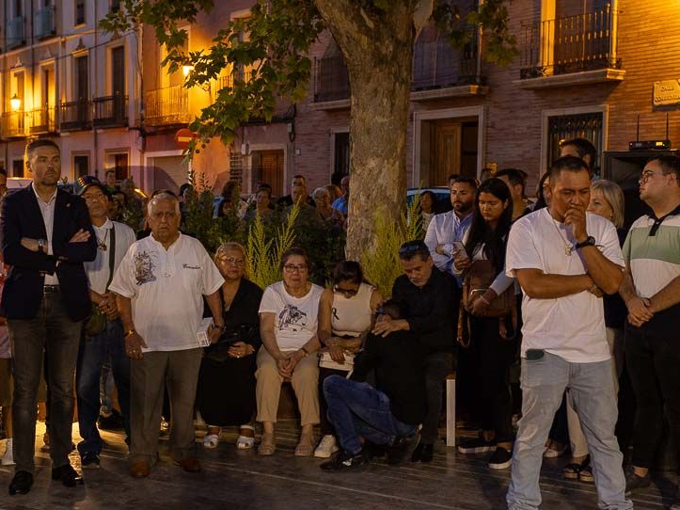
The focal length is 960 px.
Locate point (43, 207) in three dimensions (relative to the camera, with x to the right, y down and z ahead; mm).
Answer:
(-1785, -286, 5738)

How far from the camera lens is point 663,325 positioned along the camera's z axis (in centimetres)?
525

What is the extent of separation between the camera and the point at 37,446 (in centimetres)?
692

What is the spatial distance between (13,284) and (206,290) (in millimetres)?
1278

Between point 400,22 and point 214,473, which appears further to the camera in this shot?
point 400,22

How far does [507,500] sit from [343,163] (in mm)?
16643

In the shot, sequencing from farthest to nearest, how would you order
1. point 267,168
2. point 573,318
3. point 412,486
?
1. point 267,168
2. point 412,486
3. point 573,318

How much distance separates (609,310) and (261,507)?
2.43 meters

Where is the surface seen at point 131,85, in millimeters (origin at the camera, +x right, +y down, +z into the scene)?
(-6203, -5038, 28421)

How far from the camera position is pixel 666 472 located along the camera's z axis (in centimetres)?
575

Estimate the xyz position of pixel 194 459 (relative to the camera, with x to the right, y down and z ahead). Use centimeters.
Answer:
(-95, 133, 619)

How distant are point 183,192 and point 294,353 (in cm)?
633

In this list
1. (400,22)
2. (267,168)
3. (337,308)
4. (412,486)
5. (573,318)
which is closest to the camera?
(573,318)

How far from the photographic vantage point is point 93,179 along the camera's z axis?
287 inches

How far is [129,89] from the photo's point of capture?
28542mm

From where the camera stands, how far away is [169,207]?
244 inches

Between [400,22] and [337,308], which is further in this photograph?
[400,22]

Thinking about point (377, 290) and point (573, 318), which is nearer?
point (573, 318)

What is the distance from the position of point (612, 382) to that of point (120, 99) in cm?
2584

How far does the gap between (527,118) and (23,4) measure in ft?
76.4

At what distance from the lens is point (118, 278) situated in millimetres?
6194

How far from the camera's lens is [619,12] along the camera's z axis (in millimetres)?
15586

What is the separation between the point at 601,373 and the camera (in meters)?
4.75
